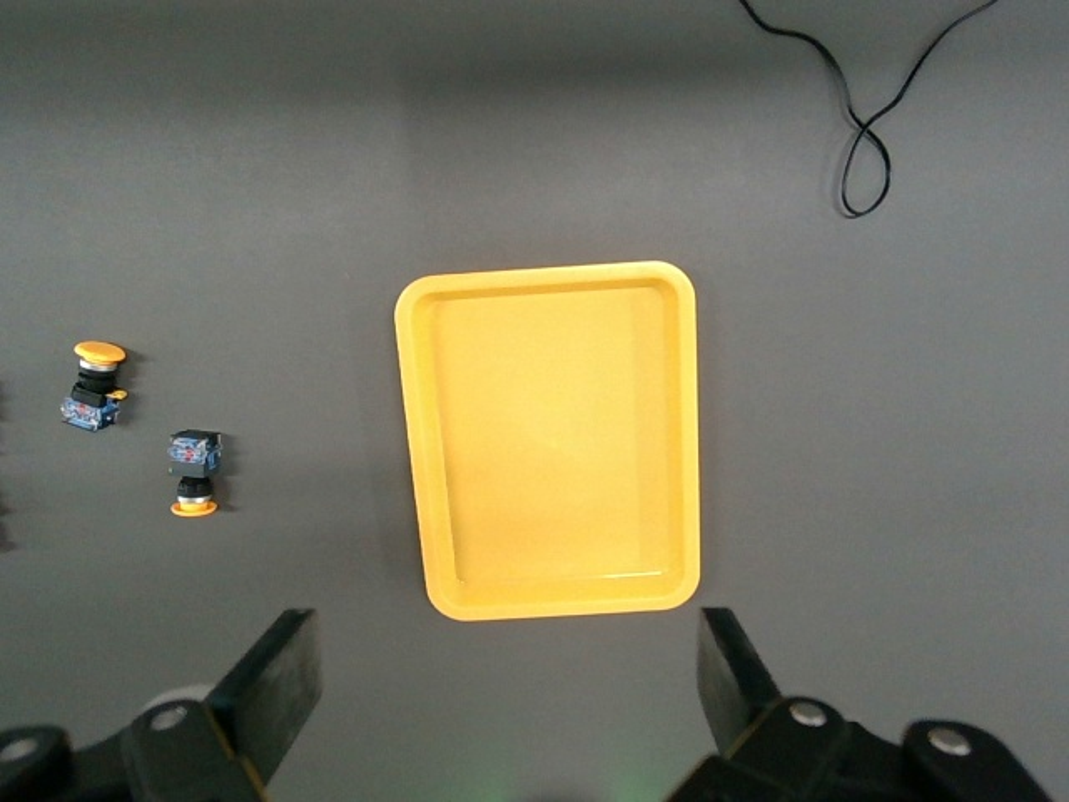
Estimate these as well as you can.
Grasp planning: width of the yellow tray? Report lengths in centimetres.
about 26.5 centimetres
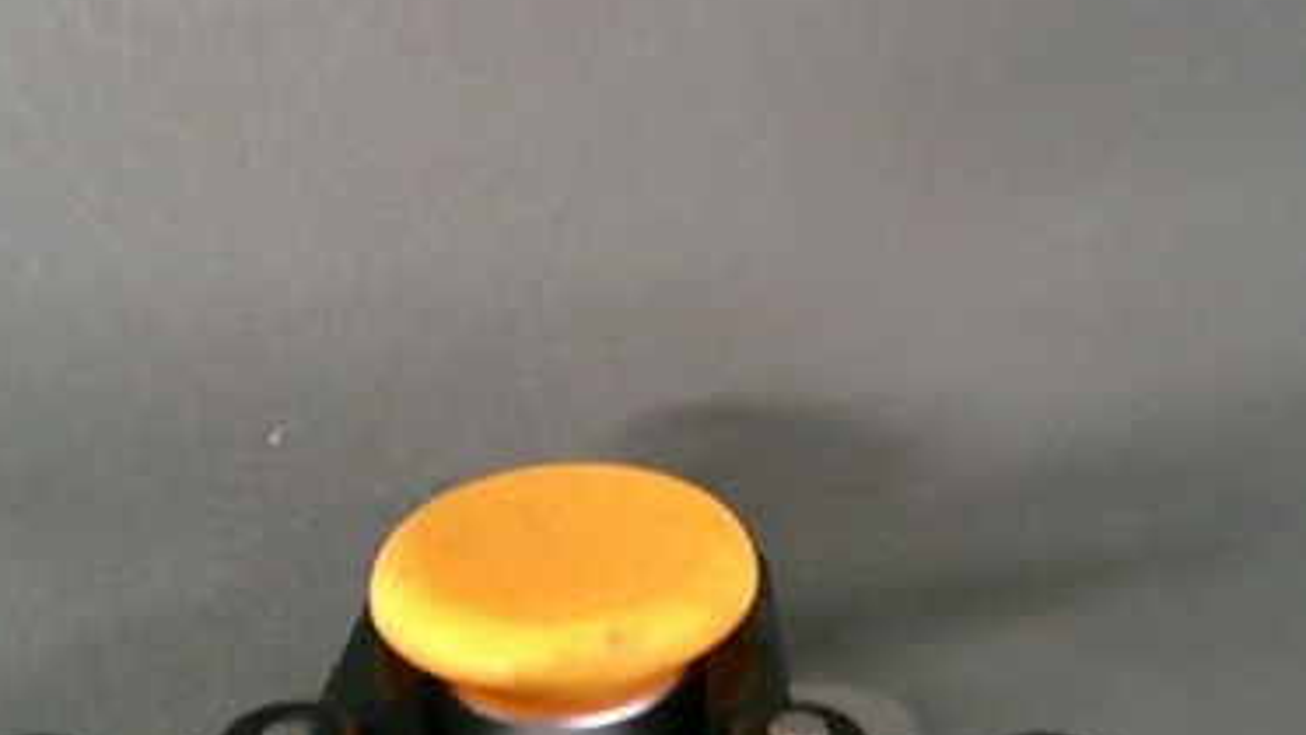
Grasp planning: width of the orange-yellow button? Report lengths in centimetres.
about 3.8 centimetres
